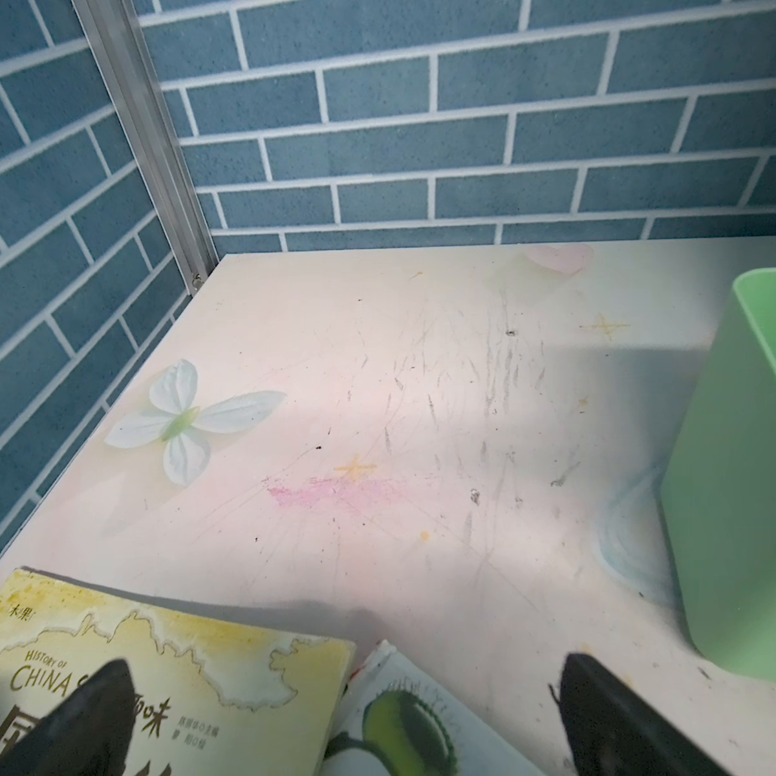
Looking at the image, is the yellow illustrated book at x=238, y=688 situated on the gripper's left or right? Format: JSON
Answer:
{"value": "left"}
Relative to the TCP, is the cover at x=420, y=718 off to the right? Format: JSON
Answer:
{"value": true}
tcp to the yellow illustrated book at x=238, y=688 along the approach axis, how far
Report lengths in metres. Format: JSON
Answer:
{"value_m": 0.05}
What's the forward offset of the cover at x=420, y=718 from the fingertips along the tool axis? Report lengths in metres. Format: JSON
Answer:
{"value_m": 0.03}
